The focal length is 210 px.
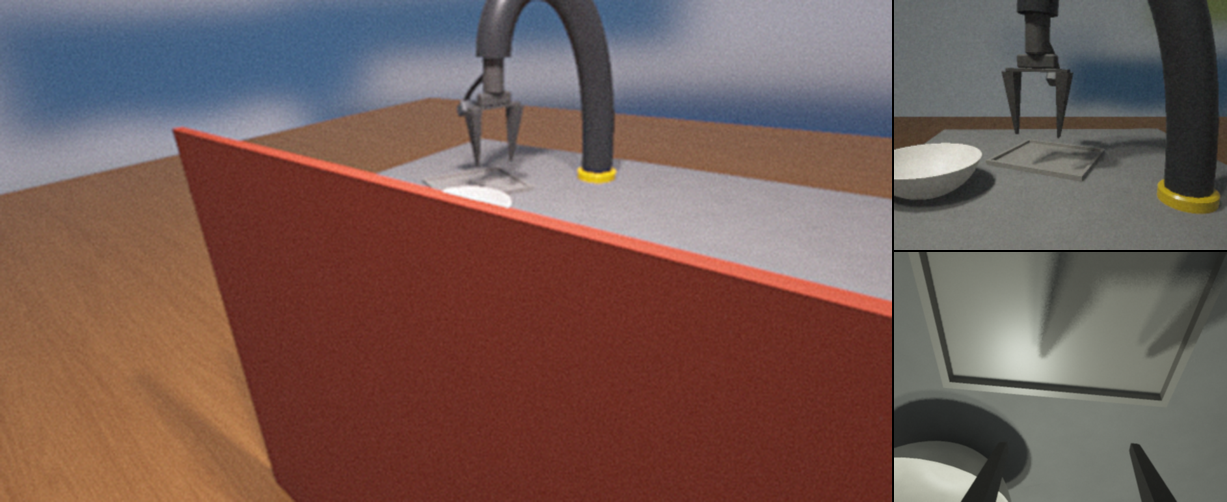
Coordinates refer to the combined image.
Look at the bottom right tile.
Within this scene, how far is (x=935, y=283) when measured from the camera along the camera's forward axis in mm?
151

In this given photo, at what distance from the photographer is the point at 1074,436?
236 millimetres

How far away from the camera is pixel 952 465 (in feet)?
0.606

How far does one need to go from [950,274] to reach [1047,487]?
27.6cm

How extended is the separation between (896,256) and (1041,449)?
22.0cm

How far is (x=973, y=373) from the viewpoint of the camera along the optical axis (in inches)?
7.53

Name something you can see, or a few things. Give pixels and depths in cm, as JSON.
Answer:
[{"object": "bowl", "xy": [935, 477], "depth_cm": 27.8}]

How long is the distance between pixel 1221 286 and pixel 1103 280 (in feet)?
0.258

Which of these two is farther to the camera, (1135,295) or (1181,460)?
(1181,460)

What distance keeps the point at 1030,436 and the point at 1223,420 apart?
0.675ft

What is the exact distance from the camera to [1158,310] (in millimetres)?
156

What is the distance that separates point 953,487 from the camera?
0.945 ft

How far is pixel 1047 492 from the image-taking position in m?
0.299

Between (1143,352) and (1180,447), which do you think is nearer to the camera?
(1143,352)

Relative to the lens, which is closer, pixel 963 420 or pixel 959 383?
pixel 959 383

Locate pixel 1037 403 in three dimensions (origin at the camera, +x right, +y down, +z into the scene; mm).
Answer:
(-23, 27, 212)

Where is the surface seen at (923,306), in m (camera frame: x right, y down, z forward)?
(-0.100, -0.052, 0.153)

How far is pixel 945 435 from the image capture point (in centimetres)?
24.2
